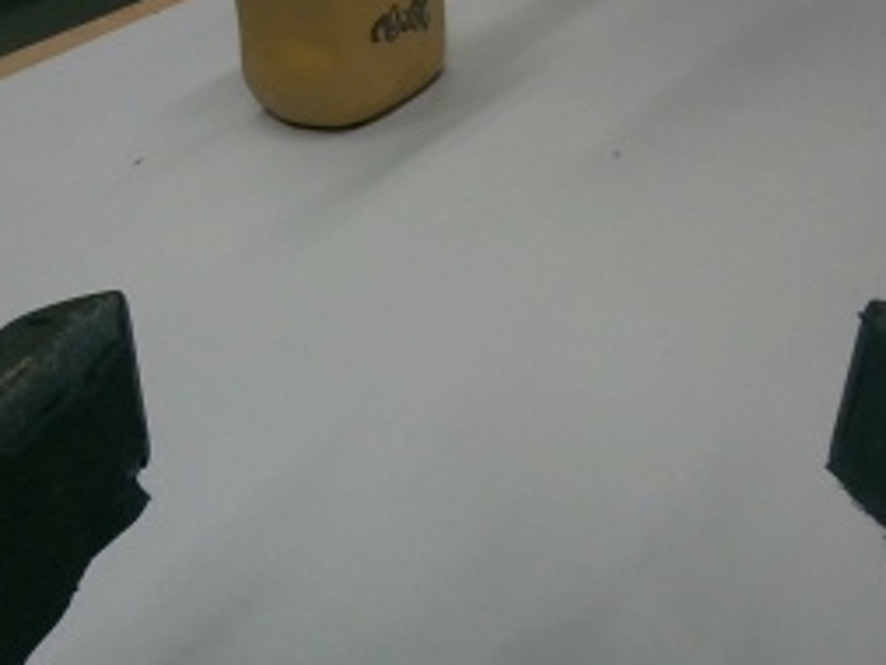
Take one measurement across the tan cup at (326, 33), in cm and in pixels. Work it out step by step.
Actual size ≈ 7.8 cm
Edge pixels: (239, 33), (443, 33)
Apparent size = 443 - 239 = 204 px
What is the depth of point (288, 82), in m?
0.282
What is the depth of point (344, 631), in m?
0.145
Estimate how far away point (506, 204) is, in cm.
24.5
